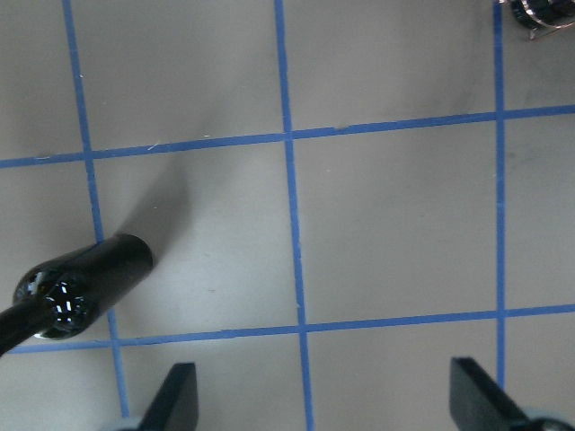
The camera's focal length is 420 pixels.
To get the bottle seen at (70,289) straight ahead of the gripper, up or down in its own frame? down
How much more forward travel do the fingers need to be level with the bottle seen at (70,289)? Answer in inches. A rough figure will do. 8in
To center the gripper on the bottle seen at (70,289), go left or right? left
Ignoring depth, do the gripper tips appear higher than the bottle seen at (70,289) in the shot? no
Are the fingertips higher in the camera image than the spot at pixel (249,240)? no
